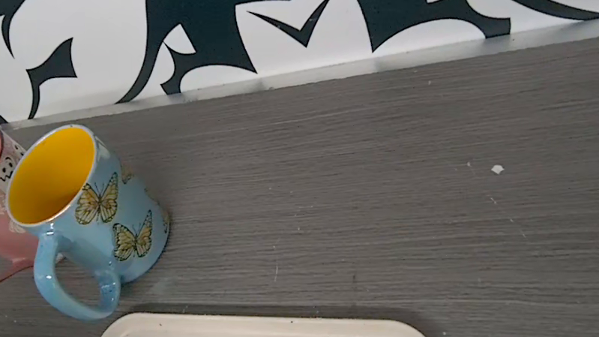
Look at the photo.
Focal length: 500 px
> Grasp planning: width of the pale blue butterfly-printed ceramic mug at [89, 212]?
Around 0.129 metres.
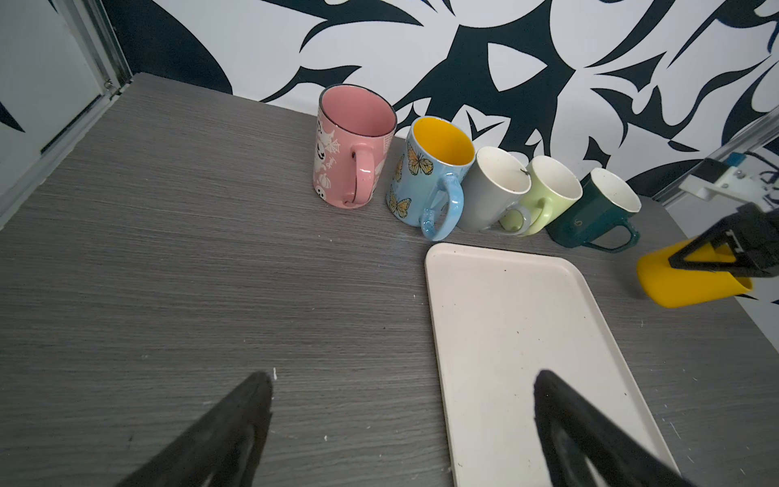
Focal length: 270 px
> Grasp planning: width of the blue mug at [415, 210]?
Around 0.085 metres.
